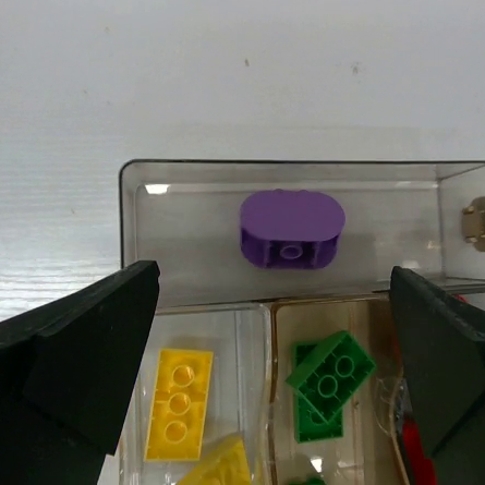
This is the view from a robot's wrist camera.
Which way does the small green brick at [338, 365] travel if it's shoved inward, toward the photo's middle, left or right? left
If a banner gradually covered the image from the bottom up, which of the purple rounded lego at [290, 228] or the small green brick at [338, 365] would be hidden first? the small green brick
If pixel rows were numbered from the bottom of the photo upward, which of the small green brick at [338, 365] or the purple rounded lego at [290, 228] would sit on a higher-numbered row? the purple rounded lego
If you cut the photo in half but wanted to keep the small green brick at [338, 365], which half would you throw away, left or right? left
